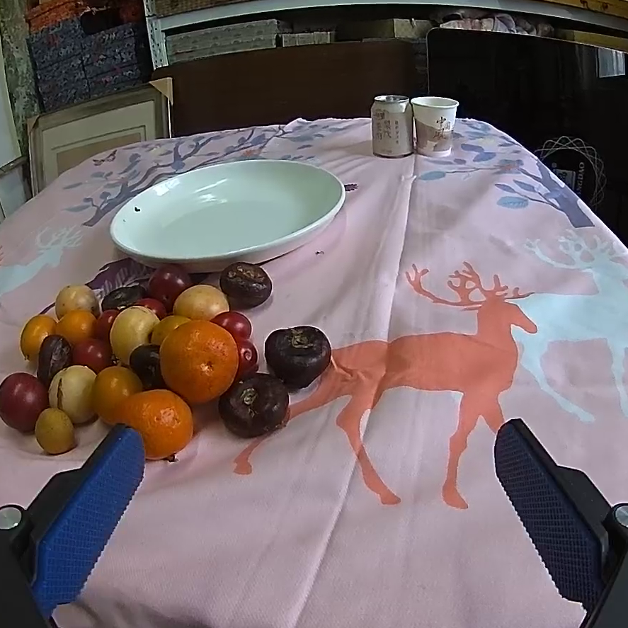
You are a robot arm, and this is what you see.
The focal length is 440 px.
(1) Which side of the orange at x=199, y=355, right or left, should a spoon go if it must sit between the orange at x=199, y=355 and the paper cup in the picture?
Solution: right
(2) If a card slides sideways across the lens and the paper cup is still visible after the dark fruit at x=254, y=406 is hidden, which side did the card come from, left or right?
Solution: left
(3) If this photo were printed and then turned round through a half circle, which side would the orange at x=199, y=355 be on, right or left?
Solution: right
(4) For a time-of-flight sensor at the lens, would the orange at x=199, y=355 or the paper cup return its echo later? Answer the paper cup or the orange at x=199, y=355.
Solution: the paper cup
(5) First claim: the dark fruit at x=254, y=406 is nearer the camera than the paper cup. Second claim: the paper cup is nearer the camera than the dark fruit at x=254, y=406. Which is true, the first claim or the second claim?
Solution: the first claim
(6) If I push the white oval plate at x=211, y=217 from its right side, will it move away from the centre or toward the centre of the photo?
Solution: away from the centre
